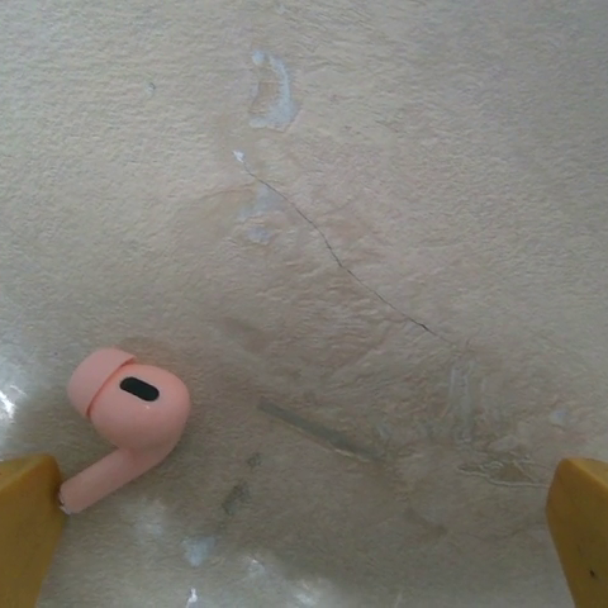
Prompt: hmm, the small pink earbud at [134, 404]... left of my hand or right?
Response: Confirmed: left.

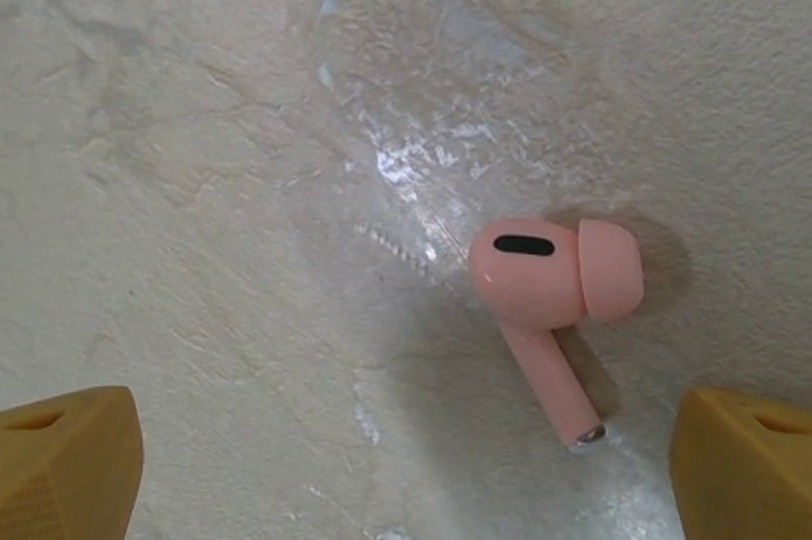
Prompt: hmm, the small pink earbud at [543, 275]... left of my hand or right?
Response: Confirmed: right.

